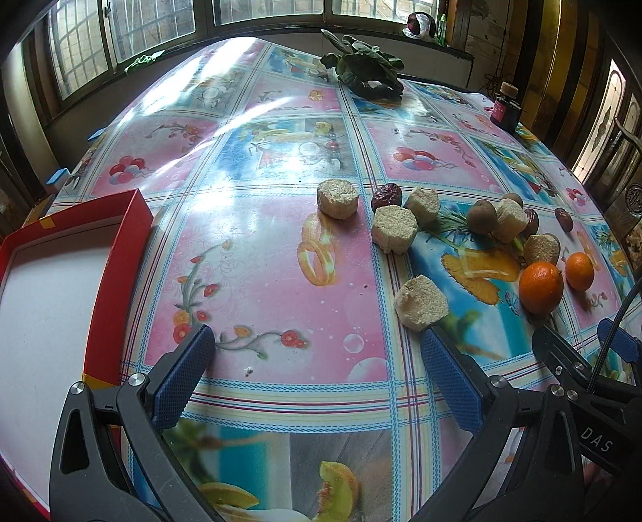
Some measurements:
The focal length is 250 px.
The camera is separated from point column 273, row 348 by 0.11 m.
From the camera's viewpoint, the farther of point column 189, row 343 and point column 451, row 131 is point column 451, row 131.
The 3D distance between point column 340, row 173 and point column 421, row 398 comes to 0.17 m.
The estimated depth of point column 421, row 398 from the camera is 0.10 m.
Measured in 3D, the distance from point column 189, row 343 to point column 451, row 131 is 0.36 m.
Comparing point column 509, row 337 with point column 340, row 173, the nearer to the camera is point column 509, row 337.
